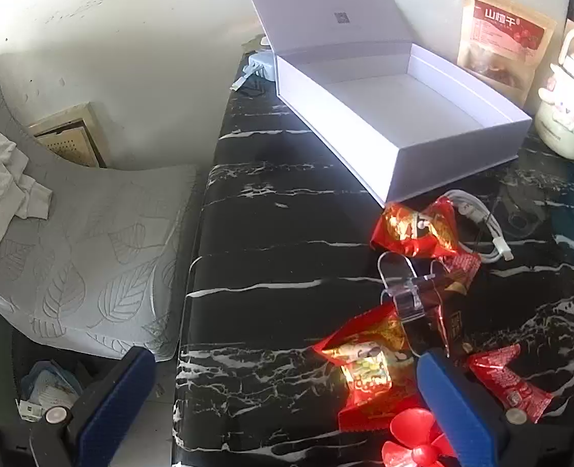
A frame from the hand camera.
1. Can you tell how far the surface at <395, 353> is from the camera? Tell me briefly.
15.2 centimeters.
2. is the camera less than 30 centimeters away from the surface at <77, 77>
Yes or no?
No.
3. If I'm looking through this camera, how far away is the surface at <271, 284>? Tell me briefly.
Close to 21.2 centimeters.
